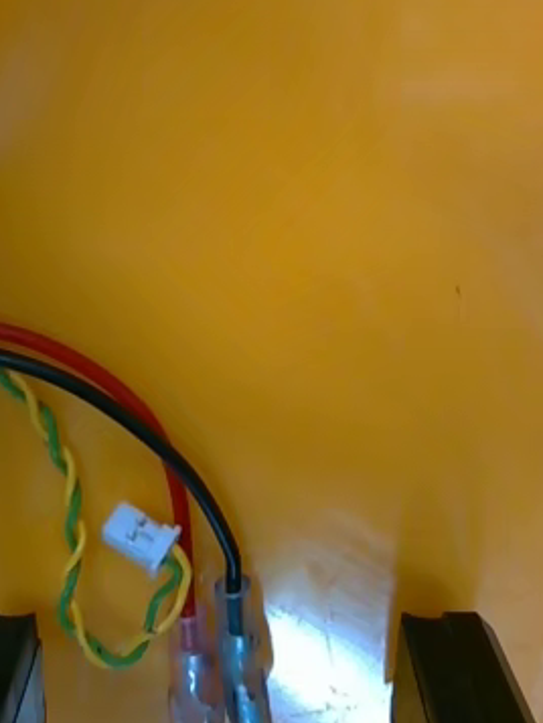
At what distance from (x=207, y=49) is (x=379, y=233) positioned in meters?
0.028

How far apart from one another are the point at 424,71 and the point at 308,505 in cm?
5.4

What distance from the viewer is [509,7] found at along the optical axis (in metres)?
0.078

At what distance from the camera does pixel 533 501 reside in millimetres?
104

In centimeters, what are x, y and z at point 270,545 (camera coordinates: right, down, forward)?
(0.0, 2.3, 10.7)

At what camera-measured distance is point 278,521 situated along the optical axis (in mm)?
105

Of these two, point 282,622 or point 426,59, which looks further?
point 282,622

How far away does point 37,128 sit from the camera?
3.32 inches

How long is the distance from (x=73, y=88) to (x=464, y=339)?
0.052 metres

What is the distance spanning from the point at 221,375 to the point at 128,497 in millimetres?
21

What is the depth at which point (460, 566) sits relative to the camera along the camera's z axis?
0.354ft

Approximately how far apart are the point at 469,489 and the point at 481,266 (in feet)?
0.095

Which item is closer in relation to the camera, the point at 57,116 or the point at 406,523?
the point at 57,116

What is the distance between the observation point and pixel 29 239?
0.295 feet

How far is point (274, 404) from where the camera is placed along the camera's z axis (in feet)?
0.323

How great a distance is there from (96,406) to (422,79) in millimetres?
52

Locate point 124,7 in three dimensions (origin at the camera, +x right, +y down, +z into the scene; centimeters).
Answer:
(-1.5, -3.7, 7.9)

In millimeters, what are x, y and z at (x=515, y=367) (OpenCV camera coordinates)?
(28, 0, 96)

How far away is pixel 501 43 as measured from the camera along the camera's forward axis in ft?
0.263

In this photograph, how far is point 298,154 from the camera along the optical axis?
0.280 feet
